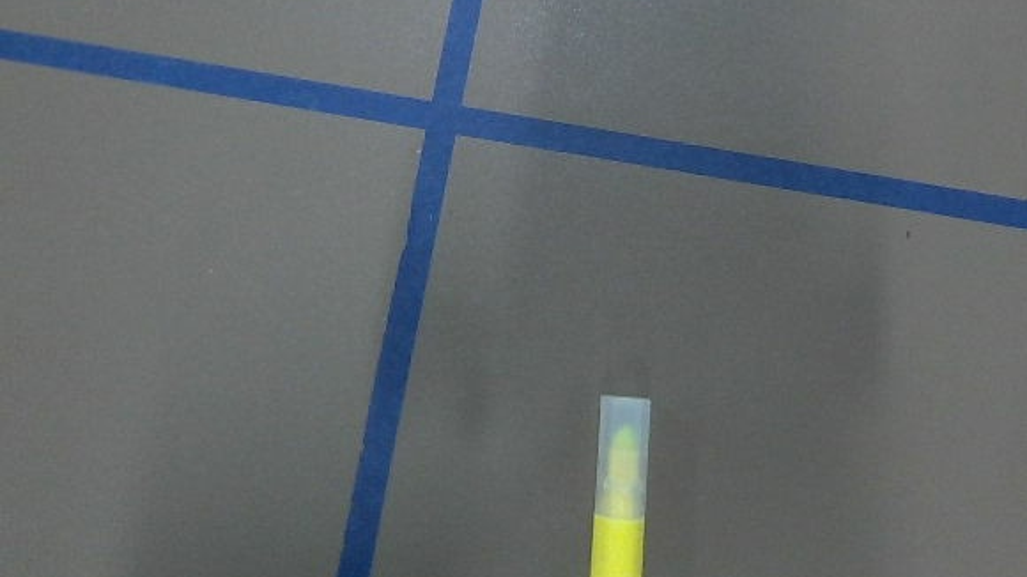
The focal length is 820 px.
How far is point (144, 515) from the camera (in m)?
0.247
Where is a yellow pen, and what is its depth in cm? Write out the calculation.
Position in the image: (624, 416)
Edge pixels: (593, 520), (643, 523)
Span in the image = sqrt((643 - 593)^2 + (523 - 520)^2) = 50 px
True span ≈ 1.5 cm
Distance from the camera = focal length * true span / span in the image = 820 * 1.5 / 50 = 24.6 cm
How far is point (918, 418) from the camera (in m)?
0.265
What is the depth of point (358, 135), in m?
0.271
